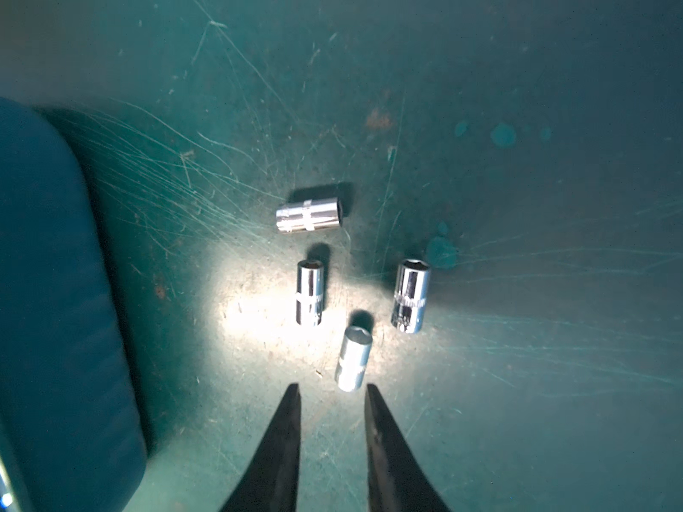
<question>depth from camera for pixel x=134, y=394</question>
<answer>Depth: 6.3 inches.</answer>
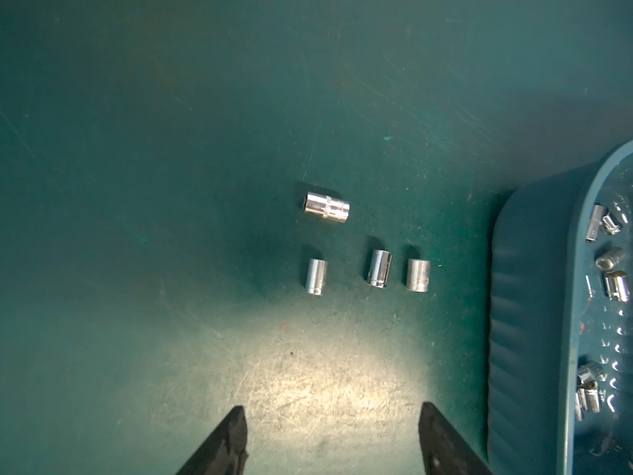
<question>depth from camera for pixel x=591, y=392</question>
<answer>Depth: 7.6 inches.</answer>
